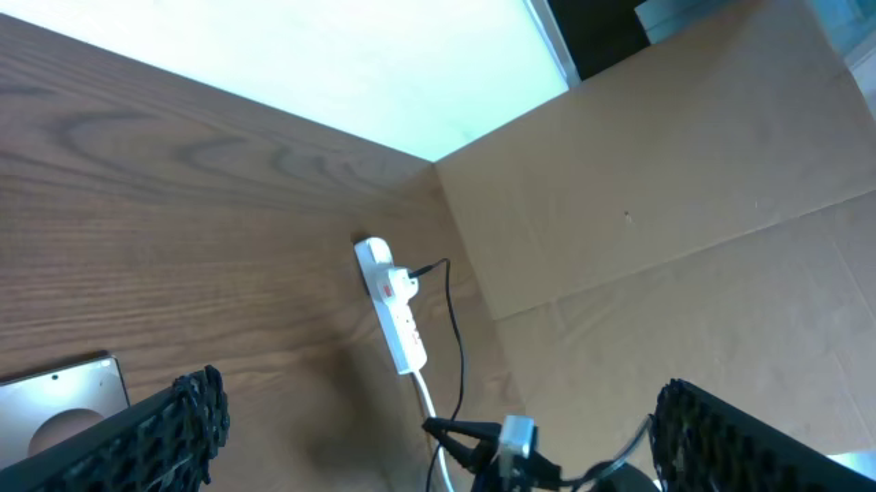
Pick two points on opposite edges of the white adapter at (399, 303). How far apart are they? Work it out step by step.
Real size ~ 20.4 cm
Edges: (376, 238), (422, 367)
Apparent size = sqrt((422 - 376)**2 + (367 - 238)**2) = 137 px
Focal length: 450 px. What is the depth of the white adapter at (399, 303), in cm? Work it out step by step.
Distance from the camera = focal length * real size / apparent size = 450 * 20.4 / 137 = 67.0 cm
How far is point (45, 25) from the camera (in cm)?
38.2
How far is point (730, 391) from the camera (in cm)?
81.2
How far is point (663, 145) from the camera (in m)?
0.86
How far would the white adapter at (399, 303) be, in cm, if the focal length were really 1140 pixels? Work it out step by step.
Distance from the camera = focal length * real size / apparent size = 1140 * 20.4 / 137 = 169.8 cm
